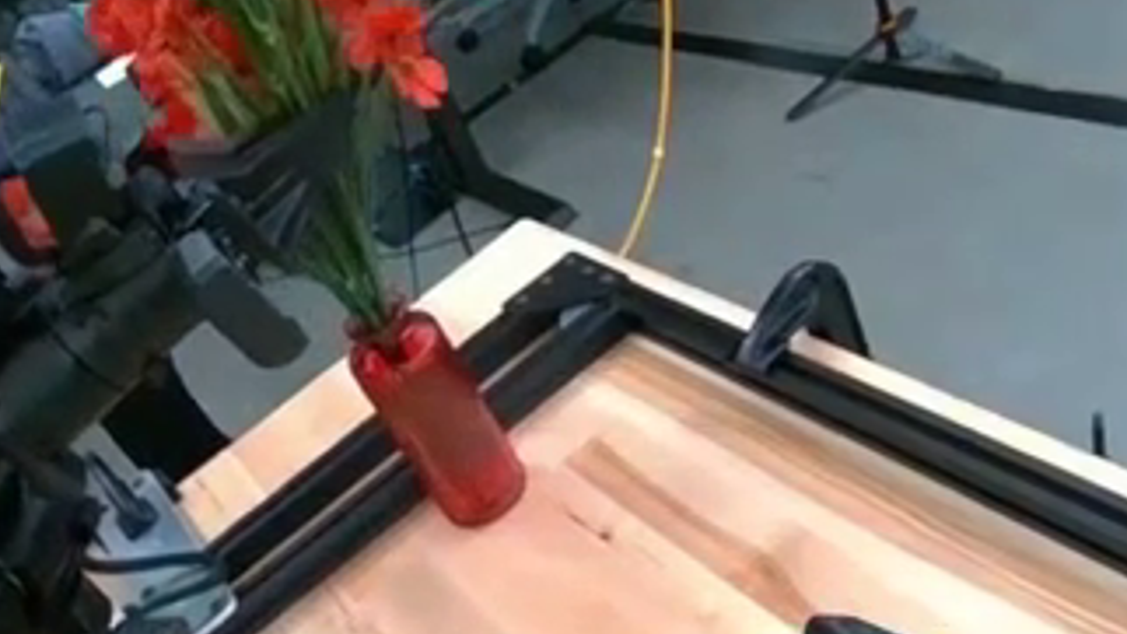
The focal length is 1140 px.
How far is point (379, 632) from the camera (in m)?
0.595
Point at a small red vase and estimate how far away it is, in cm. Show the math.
Position in the image: (446, 425)
Edges: (392, 441), (478, 388)
Size in pixels = sqrt((478 - 392)**2 + (441 - 388)**2) = 101 px
Actual size ~ 5.0 cm
Depth = focal length * actual size / size in pixels = 1140 * 5.0 / 101 = 56.4 cm
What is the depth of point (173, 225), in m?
0.456
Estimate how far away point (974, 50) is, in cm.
226.5
